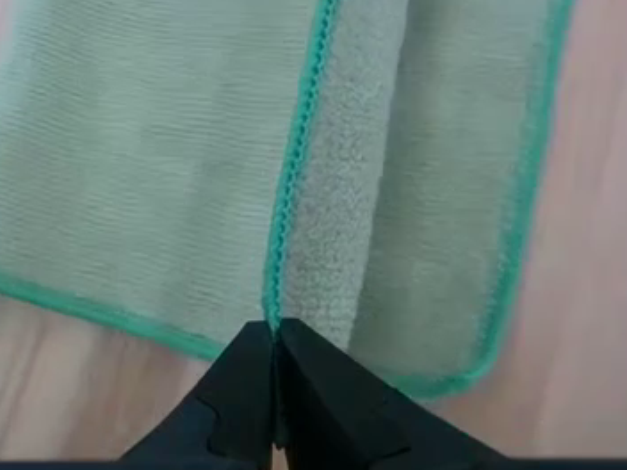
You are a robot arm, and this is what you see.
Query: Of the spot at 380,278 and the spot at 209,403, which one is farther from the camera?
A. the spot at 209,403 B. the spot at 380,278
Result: B
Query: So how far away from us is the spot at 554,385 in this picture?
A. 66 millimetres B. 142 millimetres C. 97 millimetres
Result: B
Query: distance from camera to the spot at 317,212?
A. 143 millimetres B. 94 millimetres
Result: A
